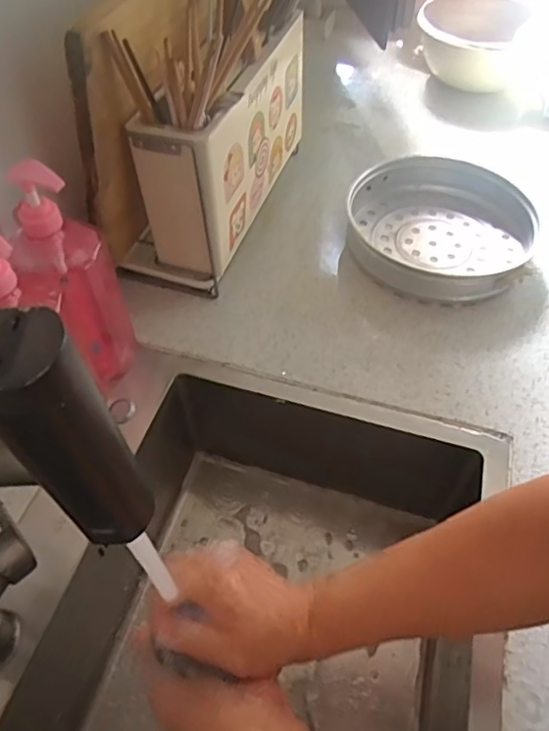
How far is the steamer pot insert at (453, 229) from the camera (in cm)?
77.1
